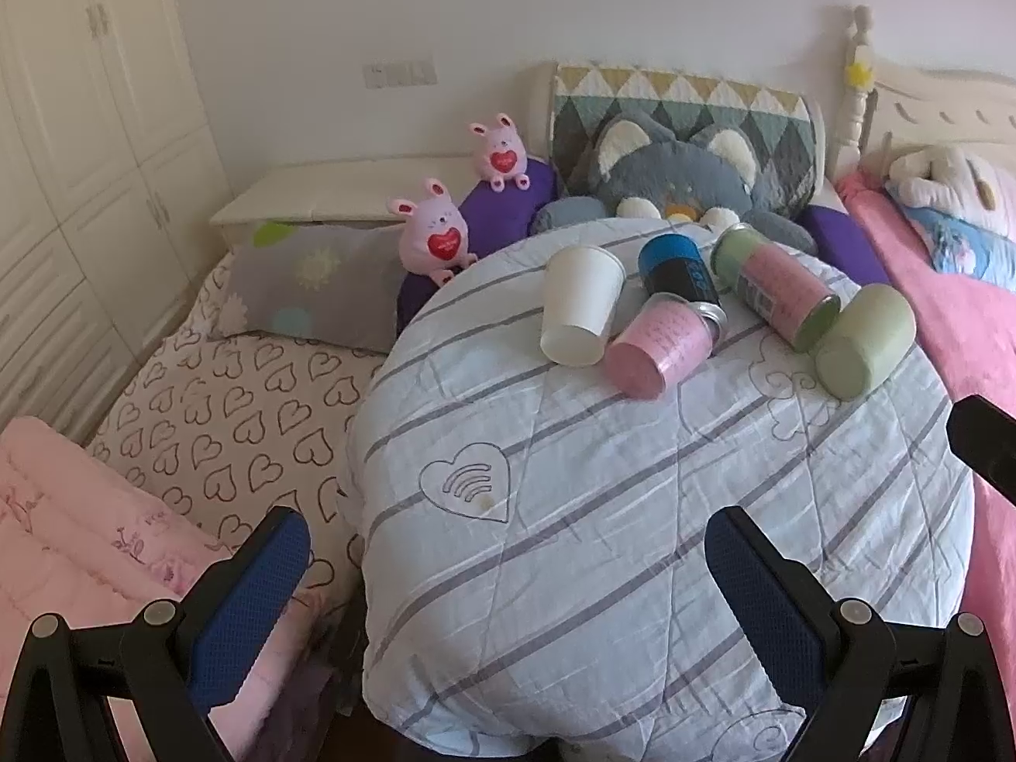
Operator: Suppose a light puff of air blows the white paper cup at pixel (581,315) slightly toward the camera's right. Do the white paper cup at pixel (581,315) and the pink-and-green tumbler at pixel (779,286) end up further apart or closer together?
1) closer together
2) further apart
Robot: 1
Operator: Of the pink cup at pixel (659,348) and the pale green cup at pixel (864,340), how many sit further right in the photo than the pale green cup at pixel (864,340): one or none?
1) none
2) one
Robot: 1
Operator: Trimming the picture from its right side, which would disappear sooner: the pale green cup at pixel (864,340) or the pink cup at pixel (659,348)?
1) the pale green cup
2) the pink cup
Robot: 1
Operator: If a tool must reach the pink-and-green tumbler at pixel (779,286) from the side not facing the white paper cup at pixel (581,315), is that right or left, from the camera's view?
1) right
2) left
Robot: 1
